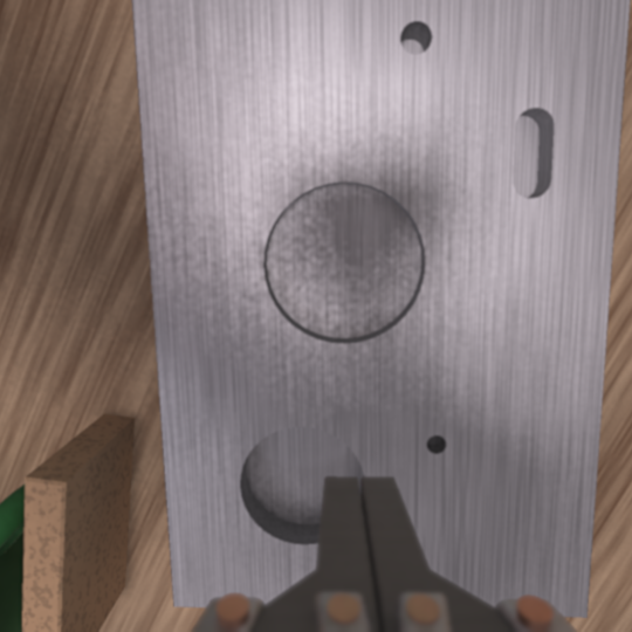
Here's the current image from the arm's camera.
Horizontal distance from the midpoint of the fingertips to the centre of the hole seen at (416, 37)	108 mm
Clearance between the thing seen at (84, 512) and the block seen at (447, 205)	24 mm
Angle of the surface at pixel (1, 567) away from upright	6°
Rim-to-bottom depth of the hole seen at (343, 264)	8 mm
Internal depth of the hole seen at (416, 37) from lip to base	14 mm
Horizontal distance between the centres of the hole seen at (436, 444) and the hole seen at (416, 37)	113 mm
